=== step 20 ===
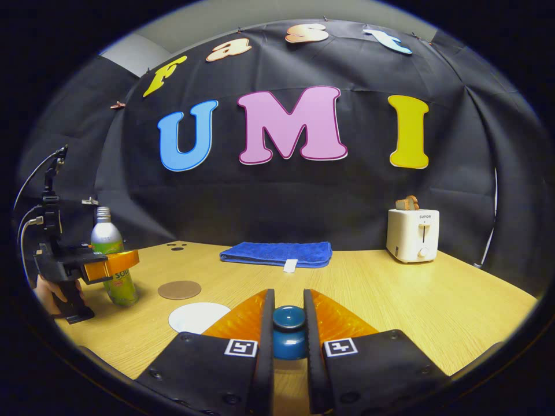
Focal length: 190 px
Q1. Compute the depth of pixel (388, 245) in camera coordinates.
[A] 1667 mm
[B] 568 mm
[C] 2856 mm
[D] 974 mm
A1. [B]

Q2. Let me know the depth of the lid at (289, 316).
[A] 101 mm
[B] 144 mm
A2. [A]

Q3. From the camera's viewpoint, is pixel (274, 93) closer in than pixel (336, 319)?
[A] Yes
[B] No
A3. [B]

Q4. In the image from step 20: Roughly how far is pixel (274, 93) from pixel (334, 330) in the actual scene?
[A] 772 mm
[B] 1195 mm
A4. [A]

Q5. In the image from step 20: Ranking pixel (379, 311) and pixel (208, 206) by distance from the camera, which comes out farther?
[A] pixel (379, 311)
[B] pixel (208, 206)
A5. [B]

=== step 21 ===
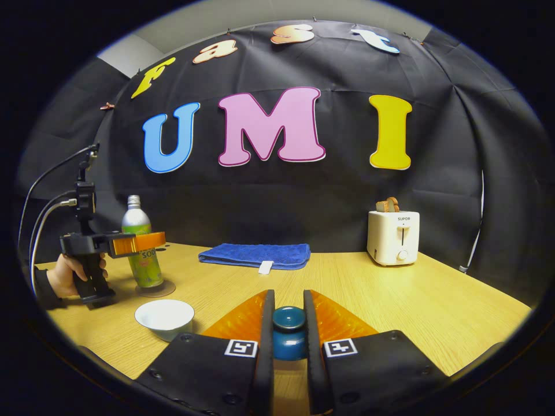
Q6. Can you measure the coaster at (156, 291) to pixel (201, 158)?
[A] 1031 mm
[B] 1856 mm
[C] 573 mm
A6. [C]

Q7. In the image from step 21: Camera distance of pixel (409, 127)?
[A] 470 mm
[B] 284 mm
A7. [A]

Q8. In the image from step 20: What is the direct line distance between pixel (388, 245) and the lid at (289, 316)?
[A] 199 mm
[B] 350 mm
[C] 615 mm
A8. [C]

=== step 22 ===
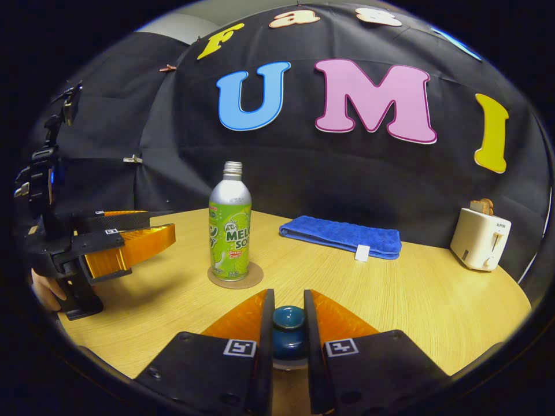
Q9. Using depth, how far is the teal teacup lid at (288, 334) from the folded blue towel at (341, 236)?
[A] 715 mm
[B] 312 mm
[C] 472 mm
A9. [C]

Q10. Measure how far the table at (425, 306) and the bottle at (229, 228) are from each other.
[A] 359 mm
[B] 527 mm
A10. [A]

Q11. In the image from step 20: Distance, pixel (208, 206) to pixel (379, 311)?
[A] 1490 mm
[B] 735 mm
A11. [B]

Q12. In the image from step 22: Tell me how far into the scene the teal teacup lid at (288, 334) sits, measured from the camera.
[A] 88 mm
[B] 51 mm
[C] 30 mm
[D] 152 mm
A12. [A]

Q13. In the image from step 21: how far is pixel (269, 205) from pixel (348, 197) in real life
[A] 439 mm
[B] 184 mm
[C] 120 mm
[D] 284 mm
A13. [D]

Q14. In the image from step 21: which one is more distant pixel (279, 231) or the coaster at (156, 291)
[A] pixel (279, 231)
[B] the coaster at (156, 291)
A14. [A]

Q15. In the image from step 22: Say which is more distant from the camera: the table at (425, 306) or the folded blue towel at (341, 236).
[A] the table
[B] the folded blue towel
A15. [B]

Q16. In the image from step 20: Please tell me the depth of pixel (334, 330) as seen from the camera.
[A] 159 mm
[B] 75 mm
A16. [B]

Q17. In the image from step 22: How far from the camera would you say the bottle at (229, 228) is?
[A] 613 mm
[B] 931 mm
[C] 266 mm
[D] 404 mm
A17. [C]

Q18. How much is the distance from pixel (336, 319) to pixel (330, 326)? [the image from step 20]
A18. 9 mm

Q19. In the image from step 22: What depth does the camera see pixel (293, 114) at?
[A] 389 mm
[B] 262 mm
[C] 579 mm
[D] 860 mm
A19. [C]

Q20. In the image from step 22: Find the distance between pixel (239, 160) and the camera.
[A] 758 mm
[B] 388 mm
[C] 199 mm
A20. [A]

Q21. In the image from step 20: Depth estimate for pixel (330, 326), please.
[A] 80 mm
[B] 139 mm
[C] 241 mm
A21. [A]

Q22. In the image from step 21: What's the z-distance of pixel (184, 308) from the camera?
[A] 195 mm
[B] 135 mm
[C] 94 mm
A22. [A]

